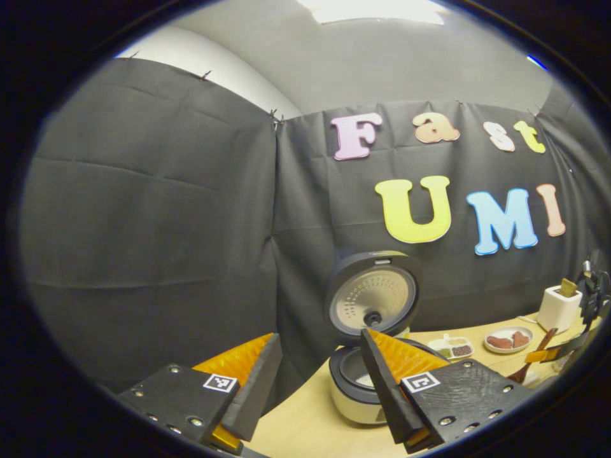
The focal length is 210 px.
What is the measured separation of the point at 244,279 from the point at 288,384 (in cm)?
78.8

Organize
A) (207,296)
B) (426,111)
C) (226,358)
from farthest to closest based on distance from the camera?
1. (426,111)
2. (207,296)
3. (226,358)

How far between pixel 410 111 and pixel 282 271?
1.307 meters

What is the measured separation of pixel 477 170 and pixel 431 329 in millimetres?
894

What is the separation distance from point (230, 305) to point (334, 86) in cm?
302.1

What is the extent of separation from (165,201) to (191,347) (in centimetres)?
61.3

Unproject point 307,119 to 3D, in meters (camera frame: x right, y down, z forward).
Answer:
(-0.004, -0.860, 1.214)

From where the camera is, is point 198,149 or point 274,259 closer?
point 198,149

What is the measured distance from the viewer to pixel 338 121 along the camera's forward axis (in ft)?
3.622

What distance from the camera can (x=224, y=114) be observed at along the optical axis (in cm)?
90.1

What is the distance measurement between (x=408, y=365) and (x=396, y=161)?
102.2 centimetres

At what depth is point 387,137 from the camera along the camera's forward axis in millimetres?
948

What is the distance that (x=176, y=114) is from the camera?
0.639 metres

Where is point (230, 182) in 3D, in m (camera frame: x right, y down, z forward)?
(-0.360, -0.250, 0.895)

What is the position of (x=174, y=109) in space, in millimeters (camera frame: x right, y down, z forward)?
(-614, -612, 622)

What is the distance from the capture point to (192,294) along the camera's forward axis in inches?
24.84

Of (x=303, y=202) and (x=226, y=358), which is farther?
(x=303, y=202)

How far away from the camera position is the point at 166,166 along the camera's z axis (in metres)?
0.617

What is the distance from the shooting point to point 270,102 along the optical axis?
2.135m

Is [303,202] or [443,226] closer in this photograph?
[443,226]

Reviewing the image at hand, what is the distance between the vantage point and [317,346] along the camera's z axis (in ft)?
2.939

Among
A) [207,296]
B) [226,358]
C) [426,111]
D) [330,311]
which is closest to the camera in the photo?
[226,358]

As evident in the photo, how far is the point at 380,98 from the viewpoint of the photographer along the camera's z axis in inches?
84.01
